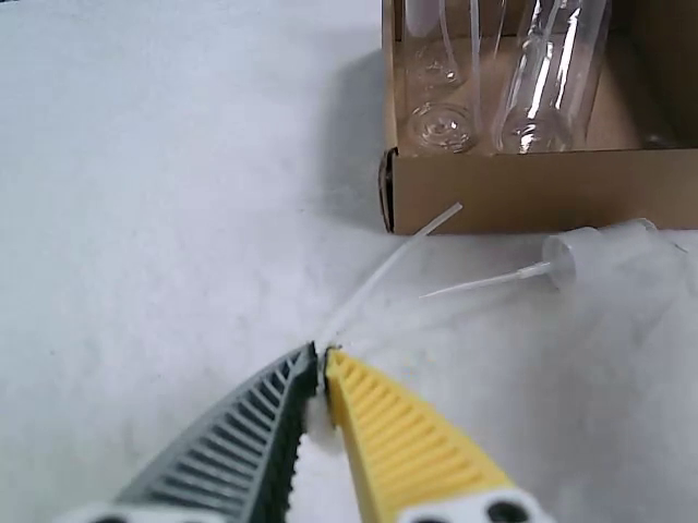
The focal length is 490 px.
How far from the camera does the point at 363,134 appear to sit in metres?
0.29

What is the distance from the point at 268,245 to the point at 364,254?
0.160 feet

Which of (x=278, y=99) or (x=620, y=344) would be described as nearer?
(x=620, y=344)

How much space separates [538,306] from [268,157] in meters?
0.16

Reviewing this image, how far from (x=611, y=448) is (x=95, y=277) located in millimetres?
237

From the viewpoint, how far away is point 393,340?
210 millimetres

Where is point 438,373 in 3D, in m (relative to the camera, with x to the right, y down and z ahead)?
(0.041, 0.047, 0.201)

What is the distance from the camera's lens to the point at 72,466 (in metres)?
0.20

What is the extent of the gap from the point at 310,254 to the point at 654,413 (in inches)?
6.23

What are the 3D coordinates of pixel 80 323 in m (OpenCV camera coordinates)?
(-0.120, 0.031, 0.232)

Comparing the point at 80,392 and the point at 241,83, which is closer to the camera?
the point at 80,392

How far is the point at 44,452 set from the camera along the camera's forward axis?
0.665 ft

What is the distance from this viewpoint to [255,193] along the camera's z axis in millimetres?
268

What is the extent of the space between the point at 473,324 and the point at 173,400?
13.1 centimetres

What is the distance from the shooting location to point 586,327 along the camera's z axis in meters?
0.21

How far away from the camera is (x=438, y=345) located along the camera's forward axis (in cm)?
20.6

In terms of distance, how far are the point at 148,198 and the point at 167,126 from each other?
0.05 meters

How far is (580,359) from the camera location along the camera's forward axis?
0.658ft

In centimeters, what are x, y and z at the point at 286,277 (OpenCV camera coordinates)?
(-2.5, 1.0, 24.0)

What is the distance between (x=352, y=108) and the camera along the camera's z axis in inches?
11.73
